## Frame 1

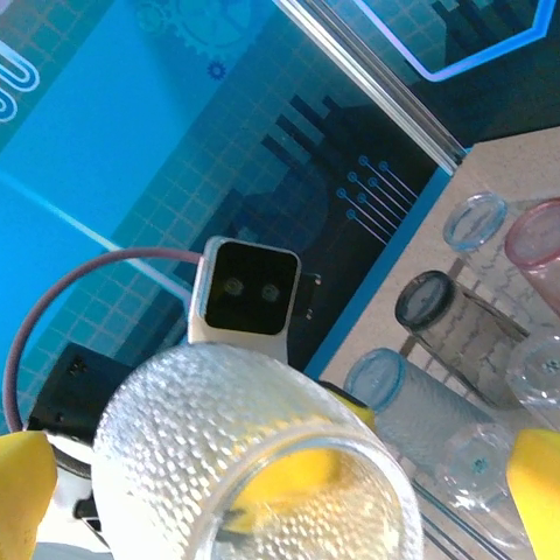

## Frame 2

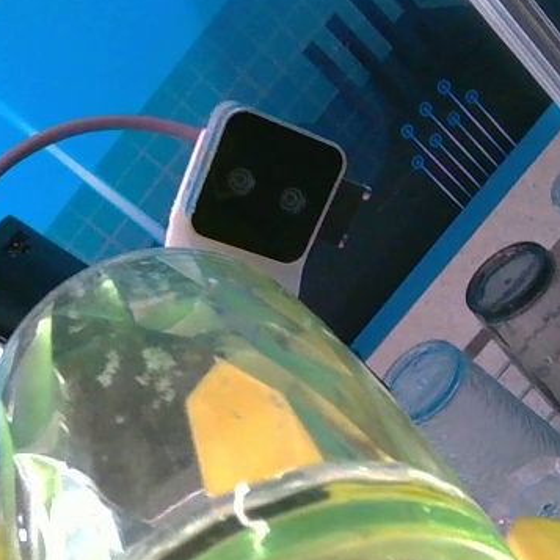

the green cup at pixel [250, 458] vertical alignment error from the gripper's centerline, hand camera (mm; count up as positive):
28
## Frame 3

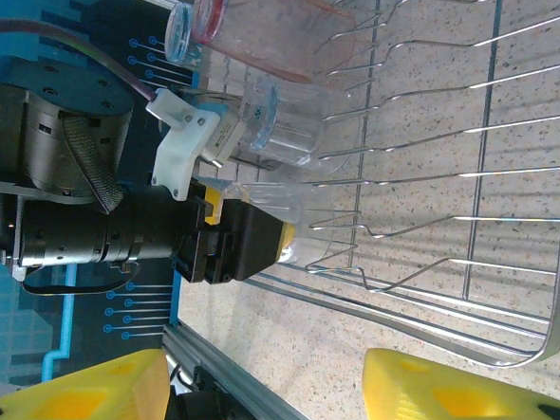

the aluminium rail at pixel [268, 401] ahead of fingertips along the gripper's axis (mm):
265
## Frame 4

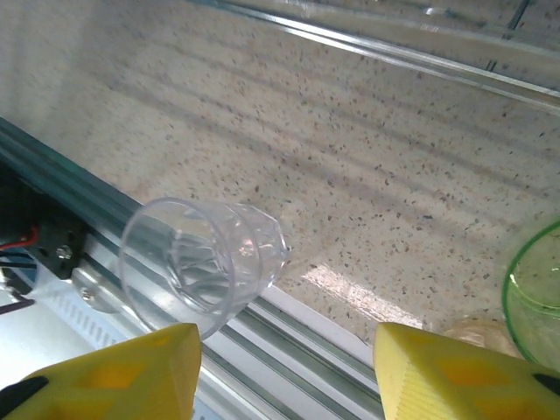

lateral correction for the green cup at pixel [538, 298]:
right
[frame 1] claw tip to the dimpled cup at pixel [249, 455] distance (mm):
9
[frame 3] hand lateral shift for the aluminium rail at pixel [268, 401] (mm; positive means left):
-8
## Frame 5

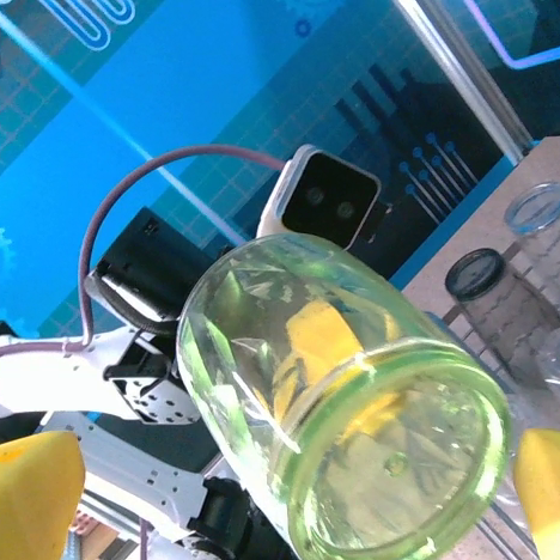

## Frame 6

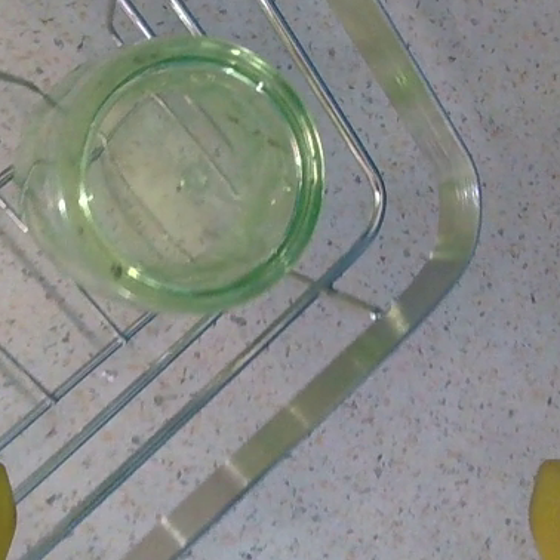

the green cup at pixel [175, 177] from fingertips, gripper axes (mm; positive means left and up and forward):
[19, 39, 43]
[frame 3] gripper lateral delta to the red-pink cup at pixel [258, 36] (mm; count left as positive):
4
